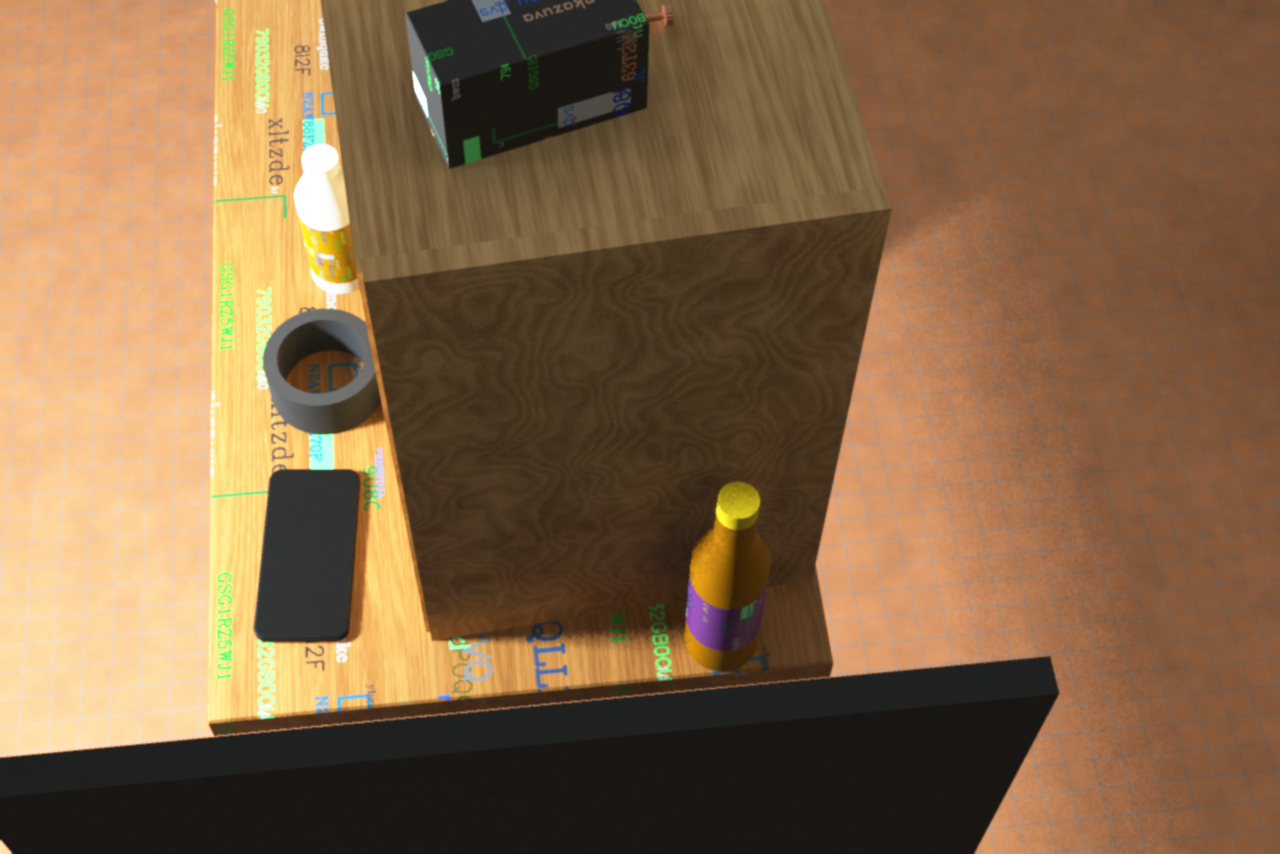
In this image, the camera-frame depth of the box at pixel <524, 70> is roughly 1.1 metres.
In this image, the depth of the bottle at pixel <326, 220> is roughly 1.6 metres.
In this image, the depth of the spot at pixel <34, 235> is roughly 2.8 metres.
